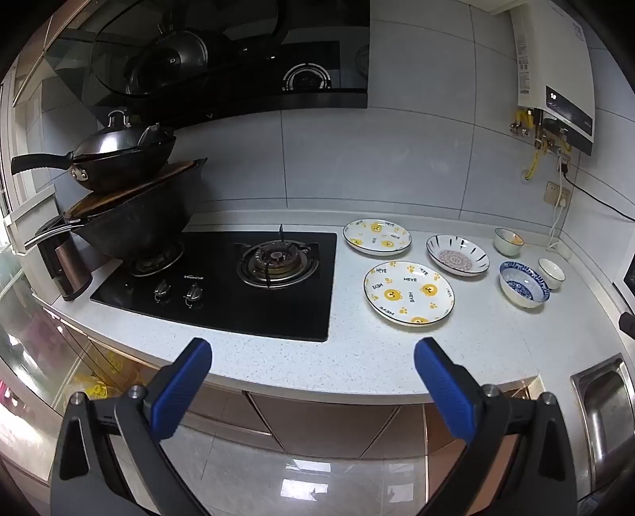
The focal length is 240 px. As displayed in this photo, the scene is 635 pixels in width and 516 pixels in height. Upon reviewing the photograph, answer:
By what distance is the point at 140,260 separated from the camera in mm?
638

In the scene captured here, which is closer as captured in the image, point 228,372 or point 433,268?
point 228,372

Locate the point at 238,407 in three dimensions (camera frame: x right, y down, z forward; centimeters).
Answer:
(-17.1, 32.1, 47.0)

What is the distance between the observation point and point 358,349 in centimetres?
40.7

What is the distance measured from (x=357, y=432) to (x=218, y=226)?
797mm

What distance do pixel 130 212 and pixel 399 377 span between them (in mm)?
614

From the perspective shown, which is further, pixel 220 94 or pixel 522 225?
pixel 522 225

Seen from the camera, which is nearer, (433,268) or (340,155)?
(433,268)

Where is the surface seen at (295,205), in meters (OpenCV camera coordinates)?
(-0.060, -0.206, 0.793)

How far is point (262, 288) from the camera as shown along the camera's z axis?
0.546 meters

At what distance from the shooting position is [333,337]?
43.3 cm

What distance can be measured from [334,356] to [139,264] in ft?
2.105

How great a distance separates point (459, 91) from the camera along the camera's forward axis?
488 mm

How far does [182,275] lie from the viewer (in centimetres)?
59.2

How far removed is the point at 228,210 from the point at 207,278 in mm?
342

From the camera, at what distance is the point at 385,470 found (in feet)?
2.489

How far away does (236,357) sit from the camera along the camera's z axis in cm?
39.9

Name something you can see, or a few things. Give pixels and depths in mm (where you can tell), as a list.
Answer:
- steel sink (603, 401)
- patterned deep plate (457, 255): 644 mm
- small white bowl (551, 273)
- blue-patterned bowl (525, 284)
- smaller bear-print plate (377, 236): 725 mm
- large bear-print plate (409, 293): 521 mm
